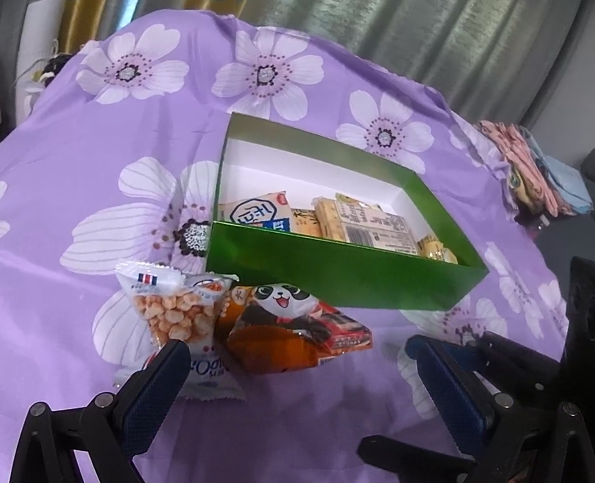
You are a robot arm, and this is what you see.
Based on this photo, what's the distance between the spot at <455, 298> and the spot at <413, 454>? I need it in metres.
0.224 metres
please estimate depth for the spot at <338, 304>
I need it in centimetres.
22.4 centimetres
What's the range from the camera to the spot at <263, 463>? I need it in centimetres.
11.4 centimetres
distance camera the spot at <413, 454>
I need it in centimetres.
7.8 centimetres
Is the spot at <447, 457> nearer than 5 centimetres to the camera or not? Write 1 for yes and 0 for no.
0
